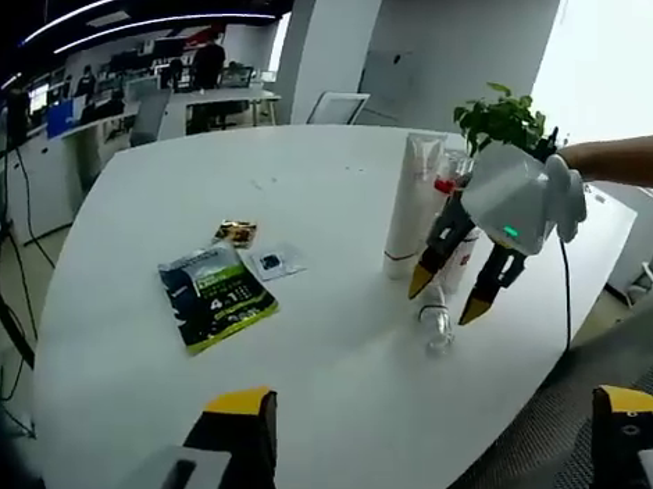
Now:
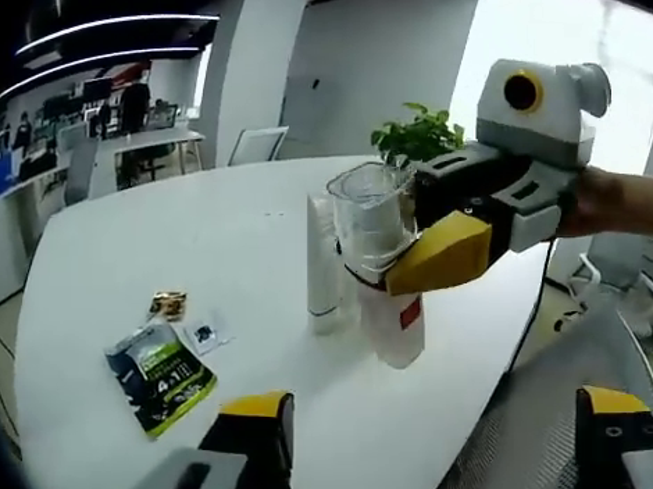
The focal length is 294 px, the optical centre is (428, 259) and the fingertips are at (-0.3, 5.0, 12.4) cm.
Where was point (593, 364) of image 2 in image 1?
[643, 357]
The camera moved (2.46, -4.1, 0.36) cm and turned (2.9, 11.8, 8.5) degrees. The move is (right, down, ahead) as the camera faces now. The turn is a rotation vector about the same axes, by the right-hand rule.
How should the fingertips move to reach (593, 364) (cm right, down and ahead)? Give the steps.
Match in image 1: (643, 357)
Lens distortion: too large to triangulate
Depth ≈ 25.5 cm
Right of the camera ≈ 17.1 cm
Down from the camera ≈ 10.8 cm
Offset = (right, down, depth) - fingertips = (17.1, 10.8, 25.5) - (-0.3, 5.0, 12.4) = (17.4, 5.8, 13.1) cm
If I closed now, would that point be between the fingertips? no
